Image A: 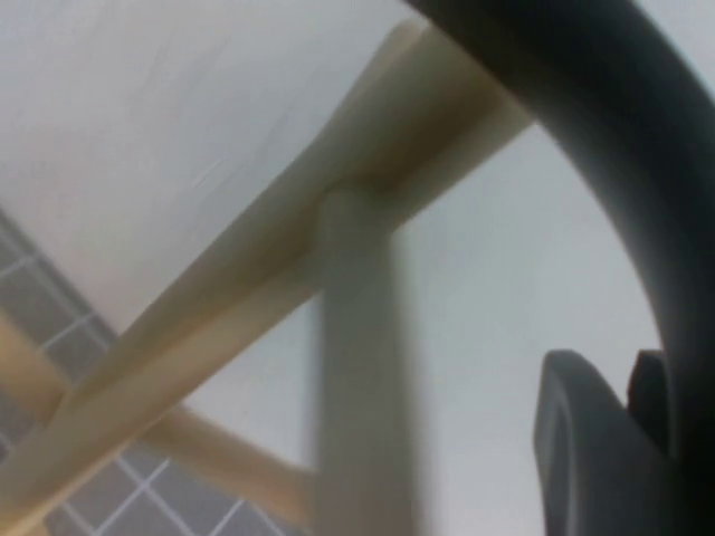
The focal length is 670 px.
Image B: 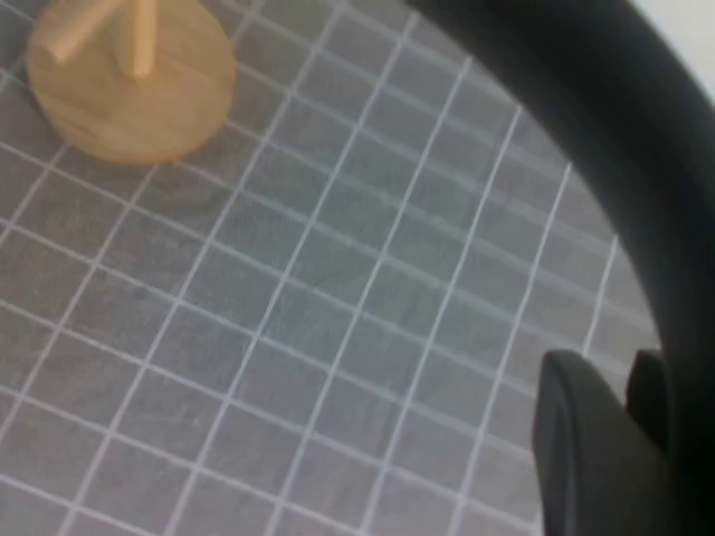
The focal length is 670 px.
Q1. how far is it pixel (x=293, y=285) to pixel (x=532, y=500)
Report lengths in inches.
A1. Just about 7.2 inches.

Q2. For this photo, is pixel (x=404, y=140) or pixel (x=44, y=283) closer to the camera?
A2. Closer: pixel (x=44, y=283)

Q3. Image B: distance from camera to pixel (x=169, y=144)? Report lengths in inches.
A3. Around 15.7 inches.

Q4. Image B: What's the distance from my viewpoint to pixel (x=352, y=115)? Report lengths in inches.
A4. The depth is 17.3 inches.

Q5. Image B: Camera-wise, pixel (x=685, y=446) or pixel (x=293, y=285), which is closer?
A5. Pixel (x=685, y=446) sits closer.

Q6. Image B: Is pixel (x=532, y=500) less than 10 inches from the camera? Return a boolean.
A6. False

